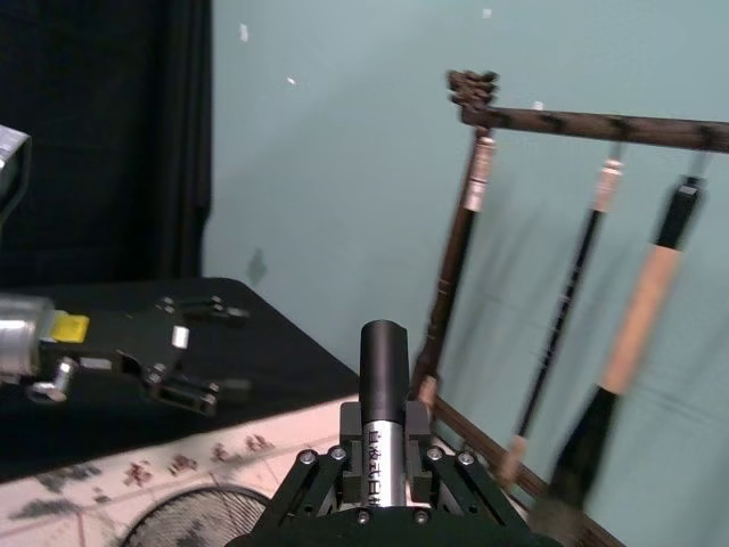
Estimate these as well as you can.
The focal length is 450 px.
Please estimate how far the spot at pixel (131, 168) lies from the marker near (384, 391). Report lengths in m.
0.909 meters.
Please estimate how far the spot at pixel (74, 22) lies from the spot at pixel (213, 514). Report lengths in m.
0.865 meters.
Please estimate how far the spot at pixel (349, 422) lies from the spot at pixel (82, 492). Report lengths in m.
0.321 meters.
Please estimate how far the spot at pixel (91, 241) lies from the spot at pixel (48, 129). Report lengths in m.
0.217 meters.
